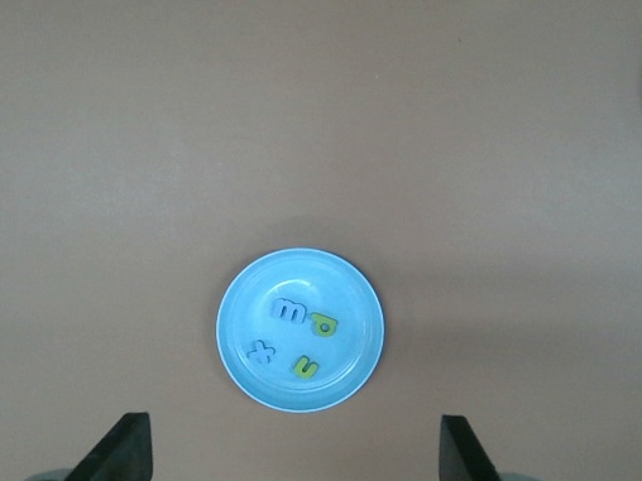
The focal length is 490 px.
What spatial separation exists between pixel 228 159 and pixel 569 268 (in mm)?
449

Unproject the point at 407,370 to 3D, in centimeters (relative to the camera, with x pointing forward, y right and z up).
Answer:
(61.2, 10.9, -16.5)

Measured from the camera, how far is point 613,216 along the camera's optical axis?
61.6cm

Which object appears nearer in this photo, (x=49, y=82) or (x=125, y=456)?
(x=125, y=456)

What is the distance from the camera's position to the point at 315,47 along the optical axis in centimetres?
59.9

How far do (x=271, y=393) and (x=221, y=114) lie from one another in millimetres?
344

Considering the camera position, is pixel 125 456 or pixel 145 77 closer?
pixel 125 456

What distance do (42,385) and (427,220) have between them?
519mm

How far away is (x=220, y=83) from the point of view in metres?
0.596

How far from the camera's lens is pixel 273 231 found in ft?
1.978

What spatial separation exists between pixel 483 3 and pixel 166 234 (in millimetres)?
480

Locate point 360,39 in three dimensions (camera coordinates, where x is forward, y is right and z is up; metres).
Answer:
(0.600, 0.048, 0.243)

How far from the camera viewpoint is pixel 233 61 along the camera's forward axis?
596 millimetres

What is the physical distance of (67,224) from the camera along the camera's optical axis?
0.595 metres

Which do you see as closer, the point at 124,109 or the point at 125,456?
the point at 125,456

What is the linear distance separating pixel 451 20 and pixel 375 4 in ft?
0.311

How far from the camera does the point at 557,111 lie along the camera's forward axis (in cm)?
61.1

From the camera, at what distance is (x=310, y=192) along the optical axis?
1.979ft

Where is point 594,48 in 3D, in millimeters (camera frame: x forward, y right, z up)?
(611, 341, 239)

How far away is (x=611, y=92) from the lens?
61.2 cm

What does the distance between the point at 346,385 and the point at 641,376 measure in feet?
1.271
